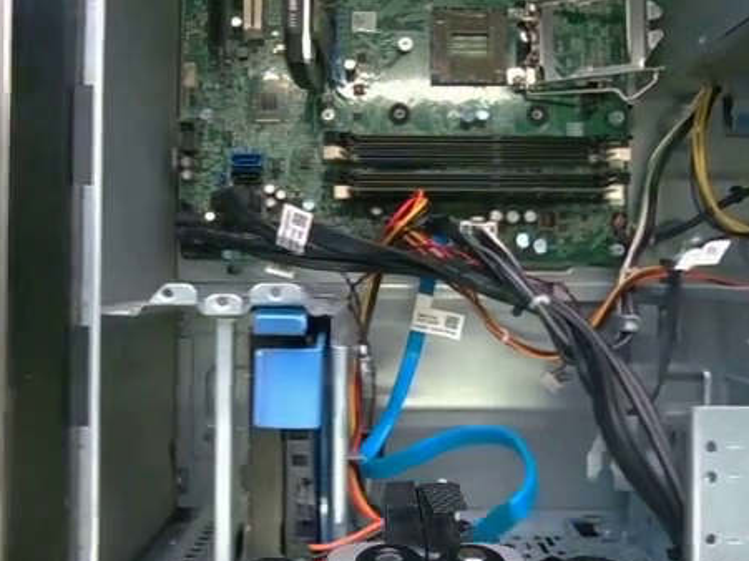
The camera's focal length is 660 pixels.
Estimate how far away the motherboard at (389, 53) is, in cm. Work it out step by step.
Real size ≈ 24.6 cm
Edges: (182, 48), (642, 61)
Size in the image = sqrt((642 - 182)^2 + (61 - 48)^2) = 460 px
Distance from the camera = focal length * real size / size in the image = 660 * 24.6 / 460 = 35.3 cm
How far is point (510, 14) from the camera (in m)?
0.362
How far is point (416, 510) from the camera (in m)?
0.148
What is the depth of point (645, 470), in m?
0.247
